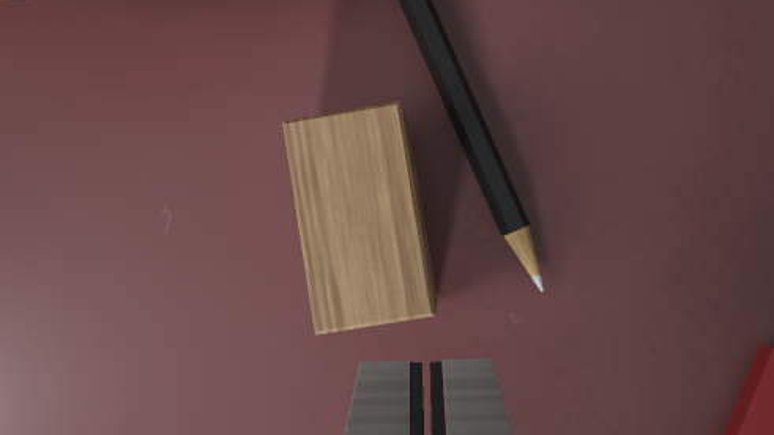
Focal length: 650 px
Verify: TCP axis passes within 1 inch of the pencil. Yes
Verify: TCP axis passes within 1 inch of the spot at pixel (533,249). No
Verify: TCP axis passes within 0.99 inches of the block at (360,218). Yes
Verify: TCP axis passes within 2 inches of the spot at pixel (11,334). No
From where this photo was taken, how far away is the pencil? [inches] Don't use digits. Seven inches
